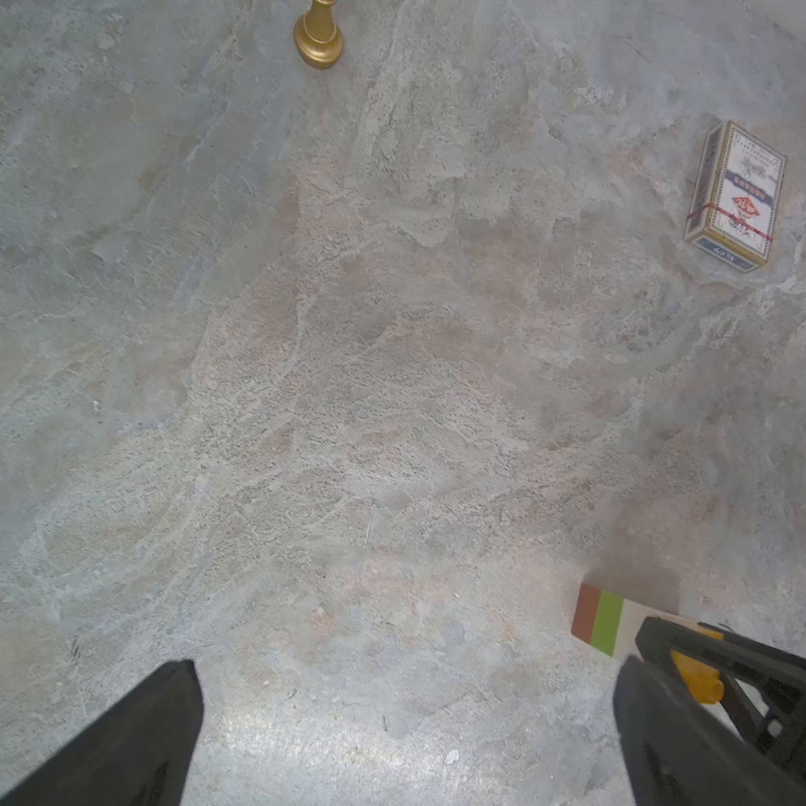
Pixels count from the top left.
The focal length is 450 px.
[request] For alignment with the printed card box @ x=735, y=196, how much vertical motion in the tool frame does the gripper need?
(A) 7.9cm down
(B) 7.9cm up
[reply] (B)
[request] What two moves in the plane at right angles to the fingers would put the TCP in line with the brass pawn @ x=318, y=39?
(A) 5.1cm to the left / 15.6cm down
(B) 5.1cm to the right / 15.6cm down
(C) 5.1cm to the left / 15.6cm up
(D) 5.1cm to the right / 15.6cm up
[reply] (C)
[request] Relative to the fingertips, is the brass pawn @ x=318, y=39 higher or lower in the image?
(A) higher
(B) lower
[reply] (A)
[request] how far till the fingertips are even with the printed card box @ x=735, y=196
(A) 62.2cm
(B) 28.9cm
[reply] (B)
